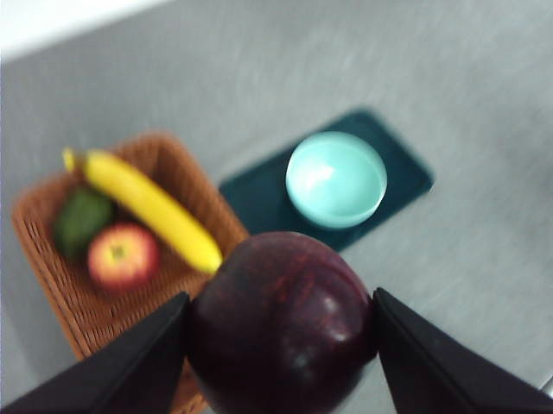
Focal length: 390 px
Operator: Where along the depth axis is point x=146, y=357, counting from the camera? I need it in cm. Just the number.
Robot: 8.9
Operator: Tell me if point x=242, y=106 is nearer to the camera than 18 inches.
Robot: no
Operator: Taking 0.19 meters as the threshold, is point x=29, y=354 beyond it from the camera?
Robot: yes
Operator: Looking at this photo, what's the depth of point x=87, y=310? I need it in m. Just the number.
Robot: 0.404
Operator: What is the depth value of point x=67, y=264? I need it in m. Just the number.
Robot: 0.425
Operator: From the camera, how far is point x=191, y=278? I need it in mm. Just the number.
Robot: 452
